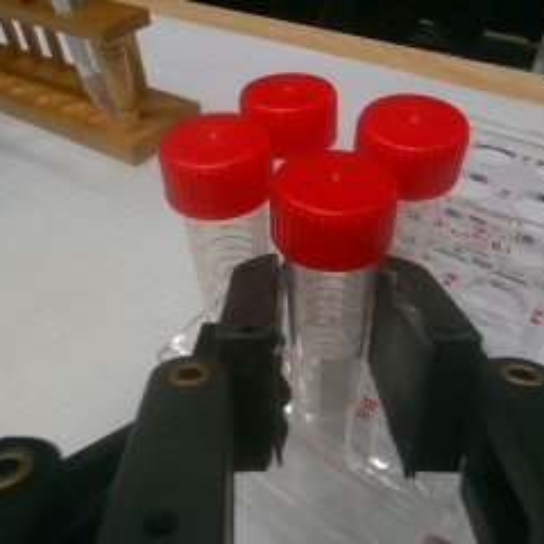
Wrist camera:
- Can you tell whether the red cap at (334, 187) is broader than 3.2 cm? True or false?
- false
